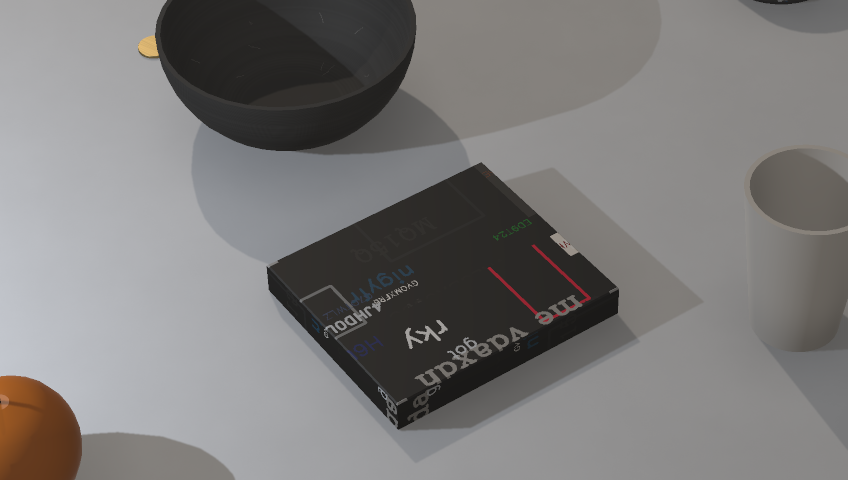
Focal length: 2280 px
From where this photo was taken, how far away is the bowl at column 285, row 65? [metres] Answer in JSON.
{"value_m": 1.41}

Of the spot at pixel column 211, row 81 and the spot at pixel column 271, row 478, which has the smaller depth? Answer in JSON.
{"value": "spot at pixel column 271, row 478"}

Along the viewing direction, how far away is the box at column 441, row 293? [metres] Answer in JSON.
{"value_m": 1.24}

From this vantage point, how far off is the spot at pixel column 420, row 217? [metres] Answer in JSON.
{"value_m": 1.28}

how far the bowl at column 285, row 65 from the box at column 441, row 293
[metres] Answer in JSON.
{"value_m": 0.24}

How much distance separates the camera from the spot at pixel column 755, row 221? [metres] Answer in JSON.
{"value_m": 1.18}

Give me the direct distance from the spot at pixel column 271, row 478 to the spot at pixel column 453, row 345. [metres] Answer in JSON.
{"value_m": 0.12}

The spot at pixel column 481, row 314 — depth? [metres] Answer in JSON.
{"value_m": 1.23}

